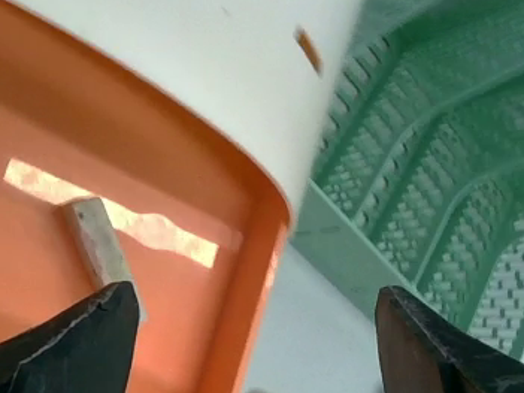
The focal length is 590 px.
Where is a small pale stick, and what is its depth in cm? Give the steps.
Location: (96, 245)
Opposite edges: (88, 269), (123, 255)
Apparent span = √((123 - 88)² + (269 - 255)²) = 38 px
Real span ≈ 1.5 cm
Distance = focal length × real span / apparent span = 590 × 1.5 / 38 = 23.3 cm
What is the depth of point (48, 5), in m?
0.166
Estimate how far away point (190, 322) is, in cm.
26.2
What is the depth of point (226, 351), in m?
0.258
